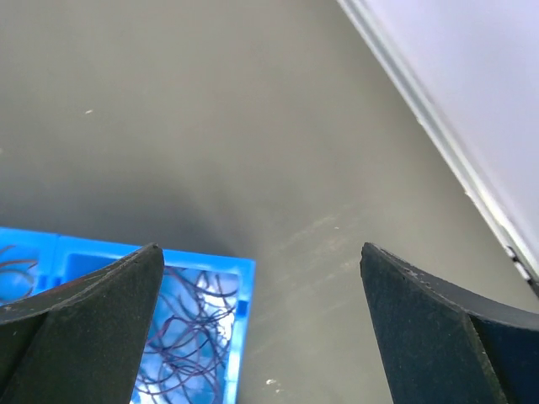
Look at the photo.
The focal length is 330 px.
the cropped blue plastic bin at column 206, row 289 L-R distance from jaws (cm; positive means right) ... -6.3
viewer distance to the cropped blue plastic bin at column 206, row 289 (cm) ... 35.3
